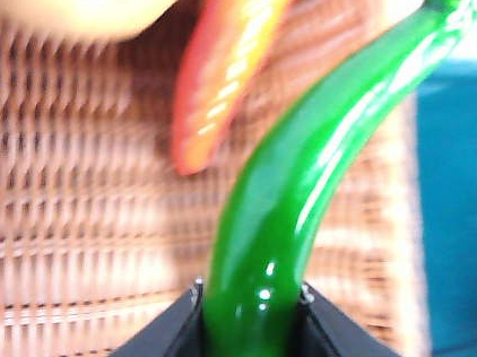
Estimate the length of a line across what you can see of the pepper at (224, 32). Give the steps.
True size ≈ 2.8 cm
Endpoints: (200, 20), (264, 52)
Size in pixels = √((264 − 200)² + (52 − 20)²) = 72 px
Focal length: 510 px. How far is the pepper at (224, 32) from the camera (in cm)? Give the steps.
Depth = focal length × true size ÷ size in pixels = 510 × 2.8 ÷ 72 = 19.8 cm
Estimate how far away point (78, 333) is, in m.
0.196
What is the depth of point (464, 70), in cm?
28.7
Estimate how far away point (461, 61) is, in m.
0.287
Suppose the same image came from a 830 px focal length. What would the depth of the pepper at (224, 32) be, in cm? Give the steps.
Depth = focal length × true size ÷ size in pixels = 830 × 2.8 ÷ 72 = 32.3 cm
